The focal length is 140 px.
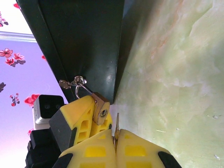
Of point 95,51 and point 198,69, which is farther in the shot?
point 95,51

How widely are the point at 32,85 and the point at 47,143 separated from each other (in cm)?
69.1

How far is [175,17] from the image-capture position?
0.14m

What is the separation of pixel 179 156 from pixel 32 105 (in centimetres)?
76.3

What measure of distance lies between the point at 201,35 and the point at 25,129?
805mm

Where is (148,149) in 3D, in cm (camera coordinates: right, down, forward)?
(1.7, 3.2, 6.6)

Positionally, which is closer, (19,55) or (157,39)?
(157,39)

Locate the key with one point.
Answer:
(117, 121)

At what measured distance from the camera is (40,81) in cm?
77.0

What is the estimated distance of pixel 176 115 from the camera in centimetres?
14.3

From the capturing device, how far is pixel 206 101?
0.11 meters

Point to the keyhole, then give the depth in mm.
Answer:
(103,113), 152 mm

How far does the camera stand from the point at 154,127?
176 mm

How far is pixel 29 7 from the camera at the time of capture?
0.11 m

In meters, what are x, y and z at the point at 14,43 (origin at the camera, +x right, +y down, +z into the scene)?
(-0.574, -0.236, 0.782)

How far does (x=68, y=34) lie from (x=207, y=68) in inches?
5.09

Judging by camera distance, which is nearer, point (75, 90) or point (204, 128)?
point (204, 128)

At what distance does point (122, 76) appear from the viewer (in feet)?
0.86

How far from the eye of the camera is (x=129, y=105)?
23.9 cm
